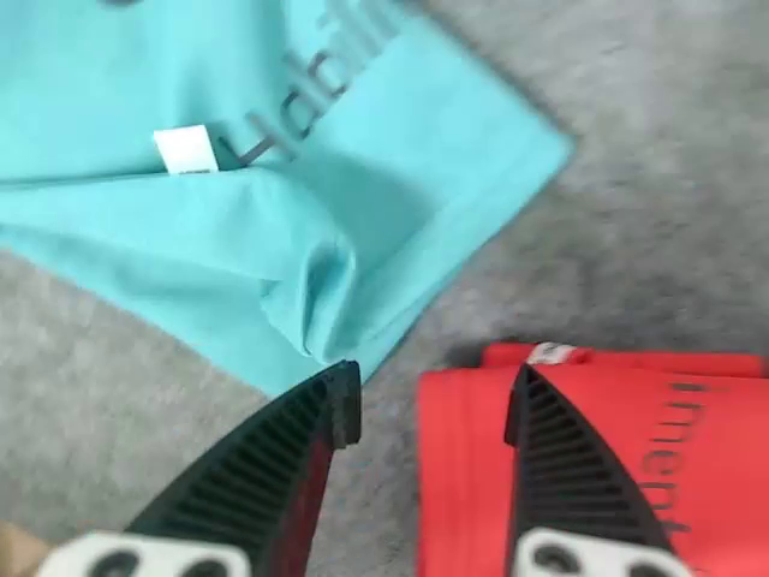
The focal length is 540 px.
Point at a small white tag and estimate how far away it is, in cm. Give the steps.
Location: (185, 149)
Opposite edges: (161, 154), (212, 147)
Span in the image = sqrt((212 - 161)**2 + (154 - 147)**2) = 51 px
Physical span ~ 1.6 cm
Distance from the camera = focal length * physical span / span in the image = 540 * 1.6 / 51 = 16.9 cm
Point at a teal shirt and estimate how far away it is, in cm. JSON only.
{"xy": [375, 150], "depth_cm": 17.4}
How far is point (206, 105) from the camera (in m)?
0.164
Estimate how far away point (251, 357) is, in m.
0.199
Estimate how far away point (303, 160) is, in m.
0.173
